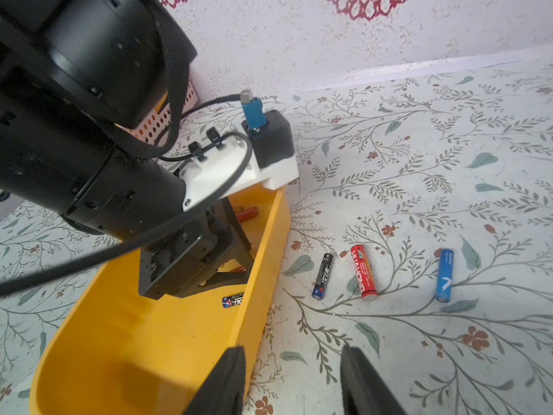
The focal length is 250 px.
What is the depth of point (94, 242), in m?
0.38
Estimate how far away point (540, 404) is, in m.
0.15
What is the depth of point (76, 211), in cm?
14.5
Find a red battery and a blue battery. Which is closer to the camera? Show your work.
Red battery: at (363, 272), depth: about 22.1 cm
Blue battery: at (443, 293), depth: about 19.7 cm
Comparison: 19.7 < 22.1
Answer: blue battery
